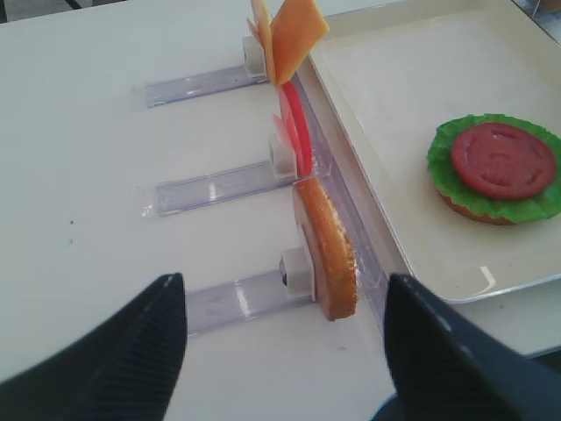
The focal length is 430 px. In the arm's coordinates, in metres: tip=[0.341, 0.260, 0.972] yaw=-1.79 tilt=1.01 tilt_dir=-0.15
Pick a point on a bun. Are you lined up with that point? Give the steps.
Bun: at (330, 245)
Going straight down, the gripper lands at: (315, 416)
Gap right in the picture ≈ 0.017 m
Gap up in the picture ≈ 0.074 m
Picture right, in the arm's axes = (cos(yaw), sin(yaw)) = (cos(-1.79), sin(-1.79)) = (-0.217, -0.976)
Picture up, in the arm's axes = (-sin(yaw), cos(yaw)) = (0.976, -0.217)
Move = gap right × picture right + gap up × picture up = 0.017 × (-0.217, -0.976) + 0.074 × (0.976, -0.217) = (0.069, -0.033) m
New position = tip + move = (0.341, 0.260) + (0.069, -0.033) = (0.410, 0.227) m
Distance to move = √(0.069² + (-0.033)²) = 0.076 m
Lined up (within 0.02 m)? 0.076 ≥ 0.02, so no
